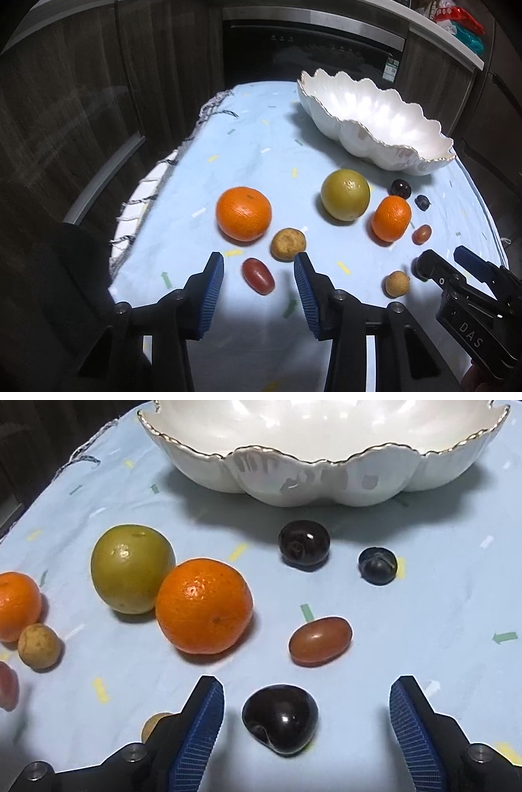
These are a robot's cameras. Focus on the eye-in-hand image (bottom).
Side to side, the width of the red-brown oval fruit at pixel (320, 641) is about 1.9cm.
Measured end to end, the red-brown oval fruit at pixel (320, 641) is approximately 2.9cm.
Looking at the small dark berry at pixel (376, 565) and the red-brown oval fruit at pixel (320, 641), the one further back is the small dark berry.
